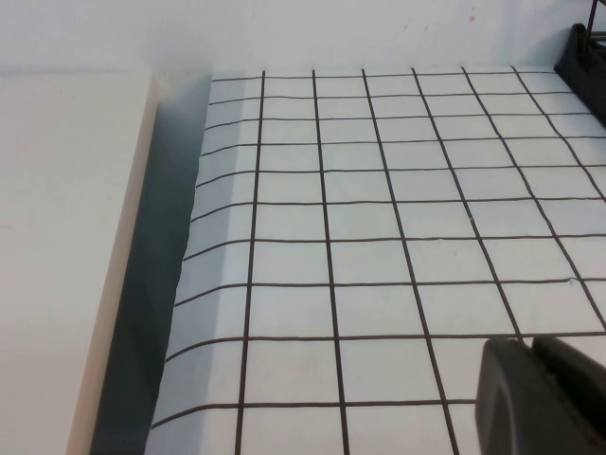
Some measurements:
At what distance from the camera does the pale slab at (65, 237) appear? 0.395 m
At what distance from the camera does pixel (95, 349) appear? 0.333 m
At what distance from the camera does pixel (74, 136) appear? 0.490 m
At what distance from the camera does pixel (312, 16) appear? 0.571 m
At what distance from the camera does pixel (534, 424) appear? 0.076 m
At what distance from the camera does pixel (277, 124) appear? 0.530 m
